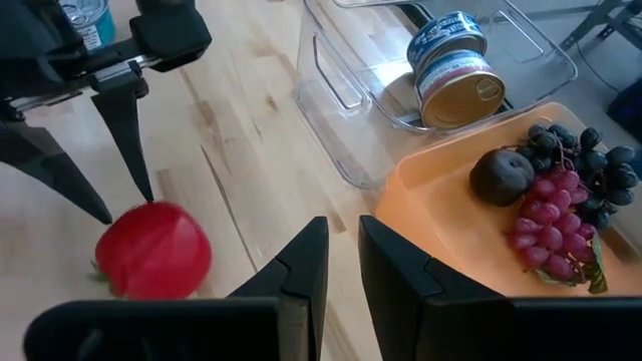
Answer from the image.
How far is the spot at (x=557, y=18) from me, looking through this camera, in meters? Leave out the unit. 2.670
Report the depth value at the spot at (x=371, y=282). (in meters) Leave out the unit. 0.089
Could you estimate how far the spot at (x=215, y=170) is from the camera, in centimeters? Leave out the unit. 28.7
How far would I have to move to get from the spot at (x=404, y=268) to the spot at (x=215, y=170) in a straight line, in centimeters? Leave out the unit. 24.5
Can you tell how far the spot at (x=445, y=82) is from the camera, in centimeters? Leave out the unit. 31.7
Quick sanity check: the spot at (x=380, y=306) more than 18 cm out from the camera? Nope.
